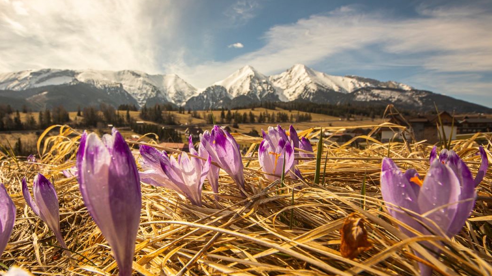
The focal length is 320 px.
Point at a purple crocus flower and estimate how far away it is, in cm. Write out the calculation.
Pixel: (431, 196)
Endpoints: (390, 213), (485, 171)
Size in the image = √((485 − 390)² + (213 − 171)²) = 104 px
Actual size ≈ 4.0 cm
Depth = focal length × actual size ÷ size in the image = 320 × 4.0 ÷ 104 = 12.3 cm
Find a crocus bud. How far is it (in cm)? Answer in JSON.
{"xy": [111, 193], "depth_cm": 11.8}
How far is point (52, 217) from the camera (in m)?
0.14
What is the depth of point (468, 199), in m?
0.12
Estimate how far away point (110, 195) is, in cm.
11.8
